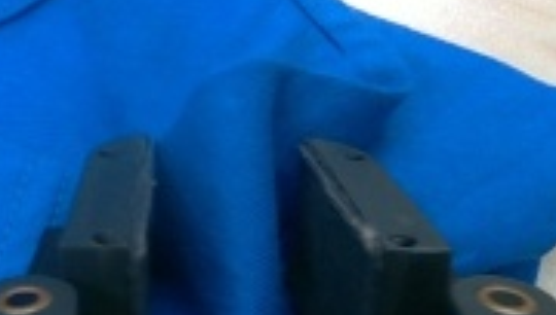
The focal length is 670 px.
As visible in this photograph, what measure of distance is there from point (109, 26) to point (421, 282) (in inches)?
3.30

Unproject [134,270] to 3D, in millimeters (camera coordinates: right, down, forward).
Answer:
(-15, 12, 69)

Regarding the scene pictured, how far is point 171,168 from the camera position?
0.325 feet

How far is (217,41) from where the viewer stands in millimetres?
132

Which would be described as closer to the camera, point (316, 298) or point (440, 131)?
point (316, 298)

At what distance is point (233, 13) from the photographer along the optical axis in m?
0.137

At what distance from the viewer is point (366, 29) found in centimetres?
13.4

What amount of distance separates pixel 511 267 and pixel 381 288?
40 millimetres

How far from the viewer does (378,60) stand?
0.418 feet

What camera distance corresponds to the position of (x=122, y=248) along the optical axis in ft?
0.225

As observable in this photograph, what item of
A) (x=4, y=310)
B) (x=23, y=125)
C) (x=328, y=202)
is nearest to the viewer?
(x=4, y=310)

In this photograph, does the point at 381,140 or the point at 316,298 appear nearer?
the point at 316,298

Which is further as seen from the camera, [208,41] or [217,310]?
[208,41]

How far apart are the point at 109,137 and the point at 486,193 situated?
6.0 cm

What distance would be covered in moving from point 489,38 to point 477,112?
1.63 inches

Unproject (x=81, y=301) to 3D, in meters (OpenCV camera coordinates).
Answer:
(-0.021, 0.015, 0.069)

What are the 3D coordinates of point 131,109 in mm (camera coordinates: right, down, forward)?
(-26, -8, 116)

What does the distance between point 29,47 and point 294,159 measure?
0.059 metres

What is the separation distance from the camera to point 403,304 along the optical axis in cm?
7.4

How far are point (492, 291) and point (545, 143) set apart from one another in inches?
1.93

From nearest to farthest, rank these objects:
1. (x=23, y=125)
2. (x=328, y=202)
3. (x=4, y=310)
(x=4, y=310) < (x=328, y=202) < (x=23, y=125)

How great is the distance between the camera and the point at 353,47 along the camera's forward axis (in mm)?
129

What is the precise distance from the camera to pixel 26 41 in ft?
0.413
